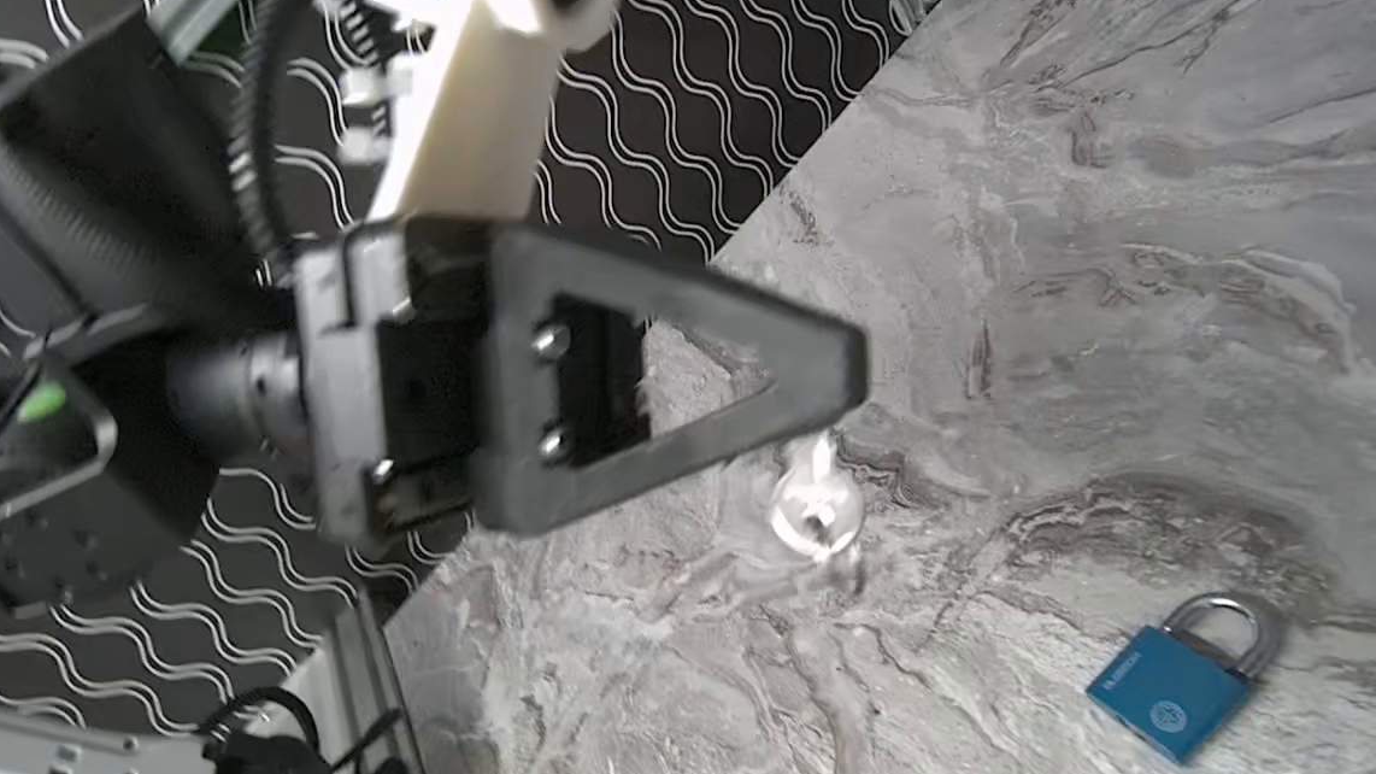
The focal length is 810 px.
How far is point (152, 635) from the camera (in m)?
0.68
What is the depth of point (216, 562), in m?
0.68
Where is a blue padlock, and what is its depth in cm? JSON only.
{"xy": [1174, 687], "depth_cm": 29.3}
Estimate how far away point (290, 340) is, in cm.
21.7
